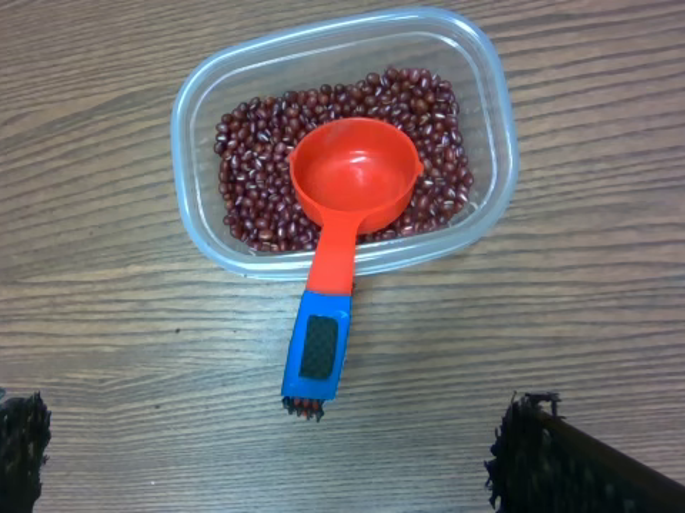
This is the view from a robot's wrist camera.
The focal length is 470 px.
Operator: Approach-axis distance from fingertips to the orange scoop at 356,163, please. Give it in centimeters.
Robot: 19 cm
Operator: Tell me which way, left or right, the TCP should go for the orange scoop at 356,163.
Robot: right
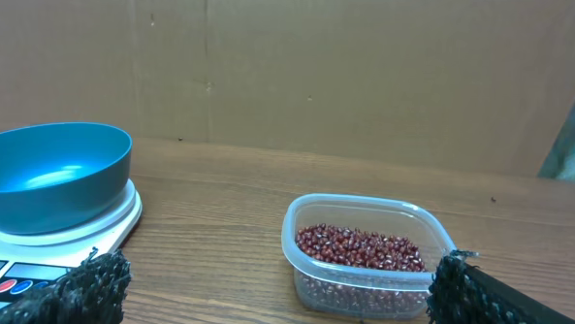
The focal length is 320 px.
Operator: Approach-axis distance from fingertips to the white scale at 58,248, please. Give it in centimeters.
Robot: 17 cm
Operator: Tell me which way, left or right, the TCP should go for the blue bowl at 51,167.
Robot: left
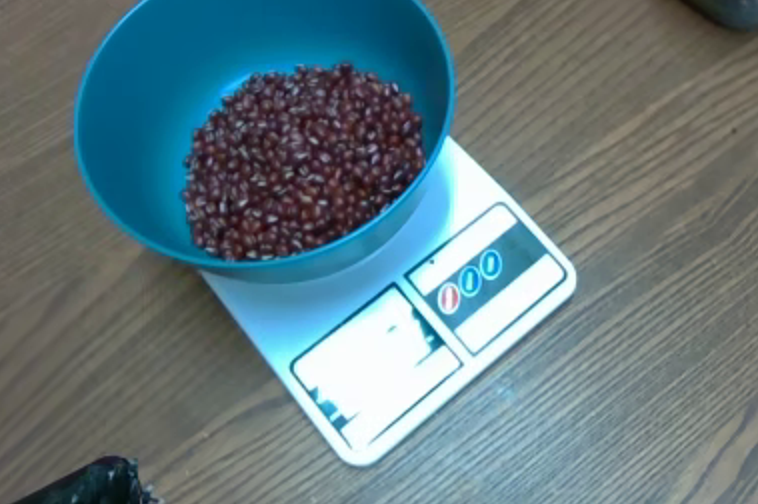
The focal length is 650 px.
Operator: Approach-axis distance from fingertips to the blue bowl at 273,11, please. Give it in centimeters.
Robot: 29 cm
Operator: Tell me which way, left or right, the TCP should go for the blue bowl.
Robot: left
